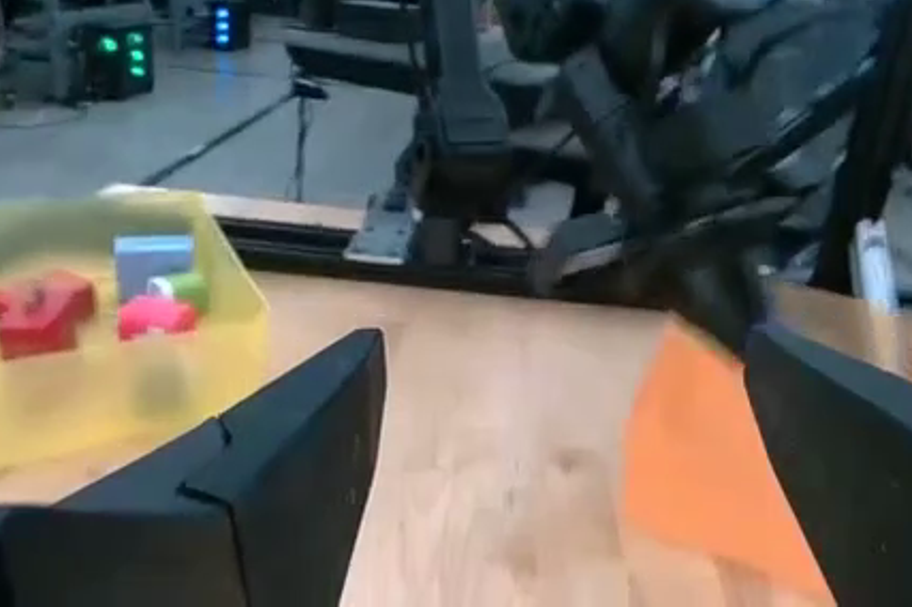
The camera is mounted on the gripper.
**Question:** Relative to where the hand is now, is the red block at [154, 315] left or right?
**Answer:** left

**Question:** How much approach distance remains between the fingertips and the red block at [154, 315]? Round it.
**Answer:** 32 cm

